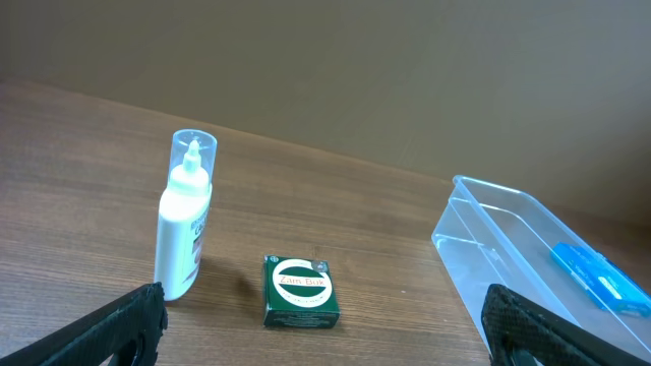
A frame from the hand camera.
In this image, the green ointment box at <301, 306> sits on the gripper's left.
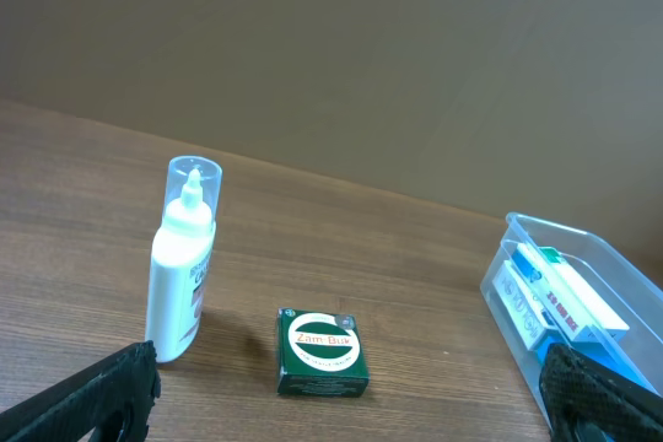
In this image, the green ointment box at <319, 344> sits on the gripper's left.
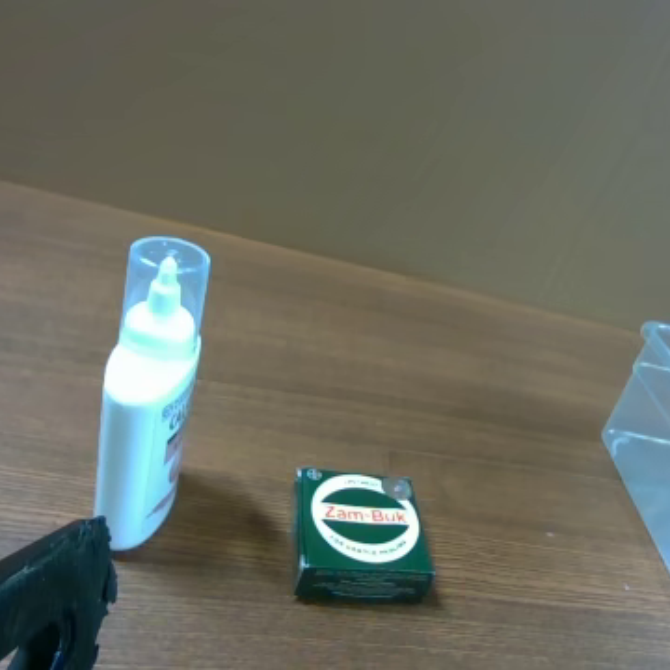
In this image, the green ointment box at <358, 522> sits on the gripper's left.
